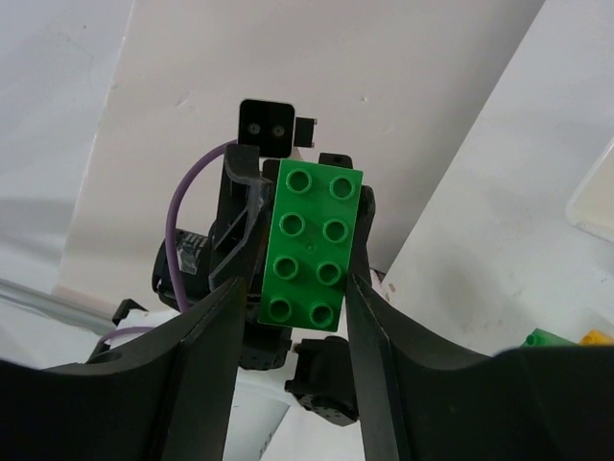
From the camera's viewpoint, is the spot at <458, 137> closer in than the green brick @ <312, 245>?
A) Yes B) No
B
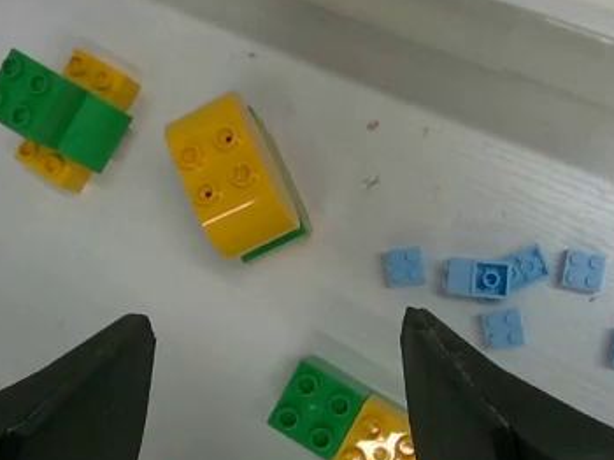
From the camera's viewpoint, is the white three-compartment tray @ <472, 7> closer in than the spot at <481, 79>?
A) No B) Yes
B
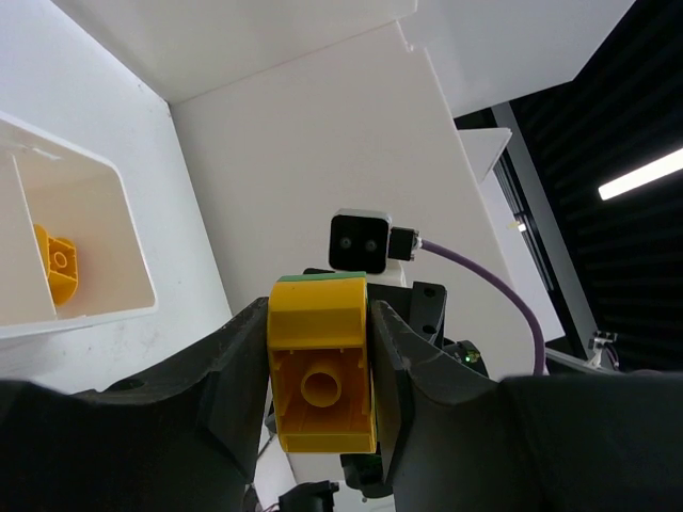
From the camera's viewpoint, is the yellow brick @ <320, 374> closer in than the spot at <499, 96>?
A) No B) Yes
B
